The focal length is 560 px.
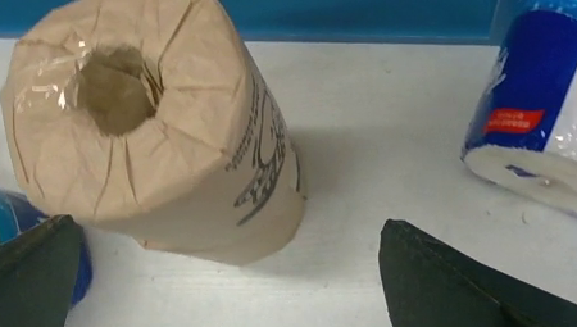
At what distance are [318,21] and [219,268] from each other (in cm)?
20.2

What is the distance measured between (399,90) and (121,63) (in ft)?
0.80

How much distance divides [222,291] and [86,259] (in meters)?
0.12

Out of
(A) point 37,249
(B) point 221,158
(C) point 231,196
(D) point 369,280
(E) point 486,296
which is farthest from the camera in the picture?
(D) point 369,280

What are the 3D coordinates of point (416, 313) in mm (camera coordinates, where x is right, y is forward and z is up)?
(27, 122, -32)

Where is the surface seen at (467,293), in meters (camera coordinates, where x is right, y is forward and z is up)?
(0.030, 0.096, -0.022)

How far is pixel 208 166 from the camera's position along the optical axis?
0.20 m

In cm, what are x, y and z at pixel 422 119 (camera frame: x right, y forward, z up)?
(9.4, 40.5, 3.1)

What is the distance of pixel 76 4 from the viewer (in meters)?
0.22

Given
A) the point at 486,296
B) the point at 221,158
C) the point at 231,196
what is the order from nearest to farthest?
1. the point at 486,296
2. the point at 221,158
3. the point at 231,196

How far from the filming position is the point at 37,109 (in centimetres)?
21.1

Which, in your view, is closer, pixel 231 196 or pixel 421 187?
pixel 231 196

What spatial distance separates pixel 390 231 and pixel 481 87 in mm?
288

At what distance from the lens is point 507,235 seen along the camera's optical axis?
1.235 ft

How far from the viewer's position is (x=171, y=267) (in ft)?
1.38

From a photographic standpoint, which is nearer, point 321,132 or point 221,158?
point 221,158

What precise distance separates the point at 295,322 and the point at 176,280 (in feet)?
0.32

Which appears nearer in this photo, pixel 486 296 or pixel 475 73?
pixel 486 296

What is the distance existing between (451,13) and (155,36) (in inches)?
10.48

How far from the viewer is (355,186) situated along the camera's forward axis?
0.41 metres

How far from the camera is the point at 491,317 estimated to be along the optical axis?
88 mm

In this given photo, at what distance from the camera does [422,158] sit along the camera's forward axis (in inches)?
15.71

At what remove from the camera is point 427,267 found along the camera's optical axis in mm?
116
